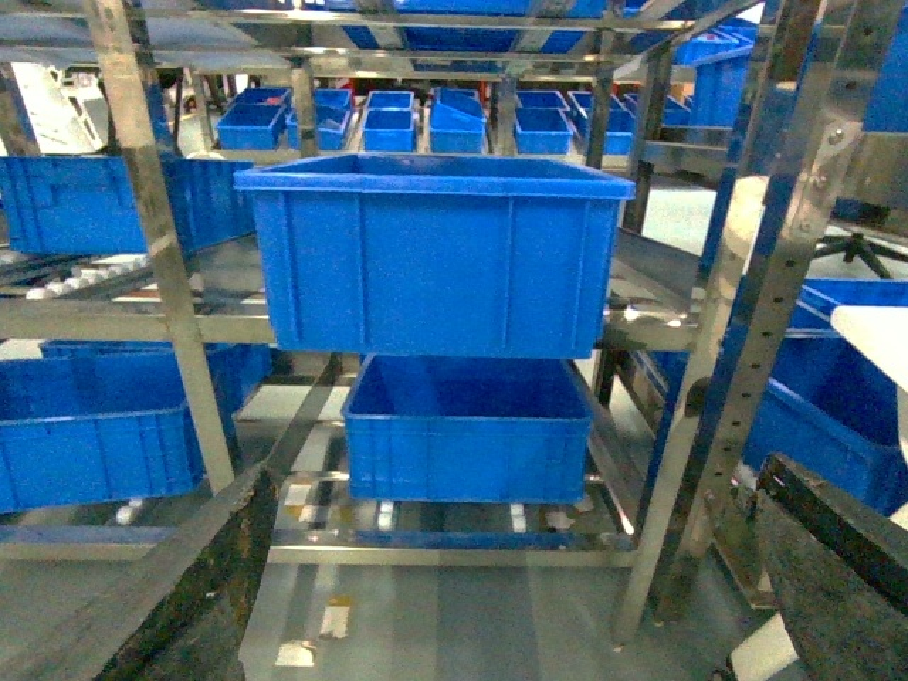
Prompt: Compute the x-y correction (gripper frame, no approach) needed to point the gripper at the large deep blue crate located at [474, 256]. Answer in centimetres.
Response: left by 0.1 centimetres and down by 12.0 centimetres

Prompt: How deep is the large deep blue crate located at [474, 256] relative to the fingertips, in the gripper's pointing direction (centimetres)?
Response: 42.0 centimetres

